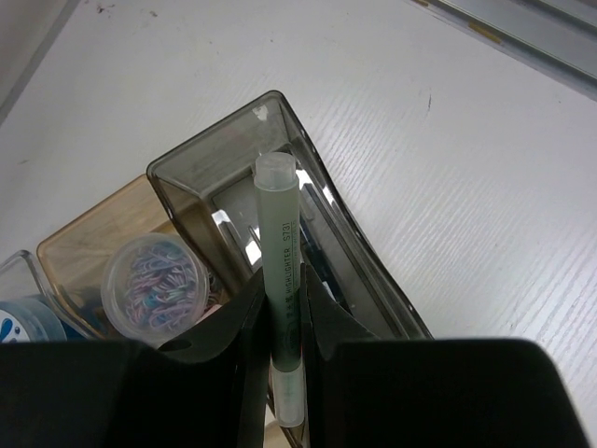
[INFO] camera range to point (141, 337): 19.6 cm
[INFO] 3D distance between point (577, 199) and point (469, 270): 7.5 cm
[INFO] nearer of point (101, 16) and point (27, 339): point (27, 339)
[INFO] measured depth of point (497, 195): 22.3 cm
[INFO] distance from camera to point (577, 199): 21.6 cm
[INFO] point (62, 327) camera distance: 19.5 cm
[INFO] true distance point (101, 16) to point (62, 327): 23.1 cm
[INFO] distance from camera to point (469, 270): 22.3 cm
